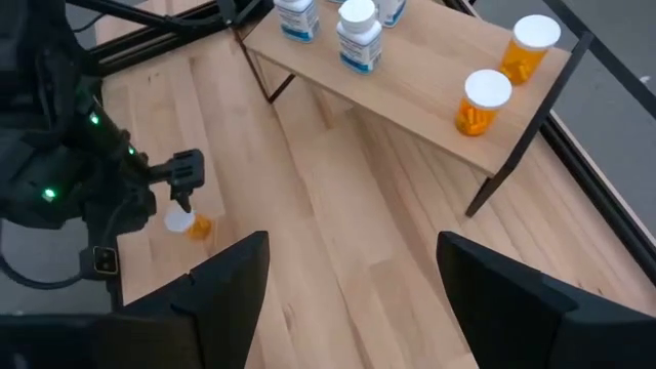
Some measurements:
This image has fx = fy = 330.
From the jaws, how far left or right is the white cap at (488, 87)?
The TCP must translate sideways to align with the white cap at (488, 87), by 6.0 inches right.

From the jaws, how far left or right is the white bottle at (359, 26)?
The TCP must translate sideways to align with the white bottle at (359, 26), by 1.1 inches right.

how far in front of the tool tip is the white bottle at (359, 26), along the approach
The white bottle at (359, 26) lies ahead of the gripper tips, along the gripper axis, by 12.4 inches.

Does the TCP fall short of the white cap at (488, 87) after 7.1 inches along its heading? Return a boolean.
true

